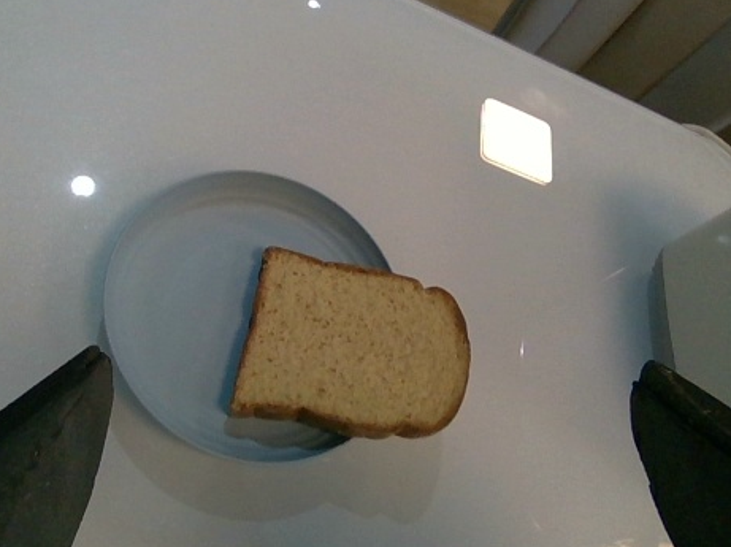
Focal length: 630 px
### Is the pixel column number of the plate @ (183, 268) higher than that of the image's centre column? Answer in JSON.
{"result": "no"}

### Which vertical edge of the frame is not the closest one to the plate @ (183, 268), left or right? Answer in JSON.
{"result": "right"}

